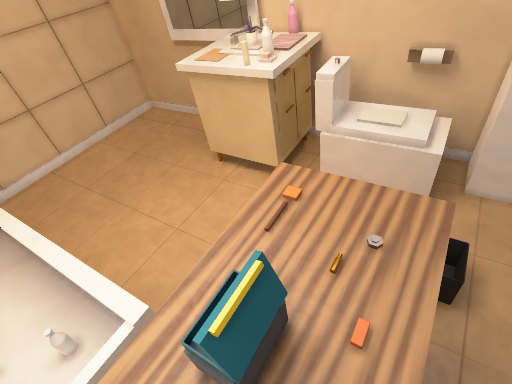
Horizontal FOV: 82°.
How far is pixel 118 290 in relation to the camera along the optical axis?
3.865ft

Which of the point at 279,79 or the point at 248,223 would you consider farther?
the point at 279,79

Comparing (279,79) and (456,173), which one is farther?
(456,173)

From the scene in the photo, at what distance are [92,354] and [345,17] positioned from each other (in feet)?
8.315

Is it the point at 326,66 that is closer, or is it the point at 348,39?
the point at 326,66

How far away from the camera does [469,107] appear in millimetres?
1999

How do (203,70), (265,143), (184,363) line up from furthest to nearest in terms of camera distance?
(265,143) > (203,70) > (184,363)

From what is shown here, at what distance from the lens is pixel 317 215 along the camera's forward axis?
0.929m

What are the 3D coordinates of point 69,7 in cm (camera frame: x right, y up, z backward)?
(-182.1, 180.1, -285.6)

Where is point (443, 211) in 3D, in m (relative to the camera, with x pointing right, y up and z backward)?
(0.555, -0.058, -0.866)

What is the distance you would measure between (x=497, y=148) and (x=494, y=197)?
0.377 m

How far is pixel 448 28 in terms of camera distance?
5.875ft

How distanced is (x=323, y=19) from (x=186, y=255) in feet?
6.381

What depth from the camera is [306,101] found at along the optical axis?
7.883ft

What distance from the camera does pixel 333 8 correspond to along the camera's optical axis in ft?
6.727

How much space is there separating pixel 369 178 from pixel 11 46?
321.5 centimetres

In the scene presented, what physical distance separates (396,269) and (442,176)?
1.754 metres

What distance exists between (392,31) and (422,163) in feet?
3.010

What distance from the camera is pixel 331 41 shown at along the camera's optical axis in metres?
2.198

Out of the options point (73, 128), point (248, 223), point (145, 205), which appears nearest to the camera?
point (248, 223)

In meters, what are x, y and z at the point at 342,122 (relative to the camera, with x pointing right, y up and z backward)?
(0.594, 0.477, -2.007)

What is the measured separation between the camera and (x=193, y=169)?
8.859ft

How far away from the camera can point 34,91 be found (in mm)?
2792
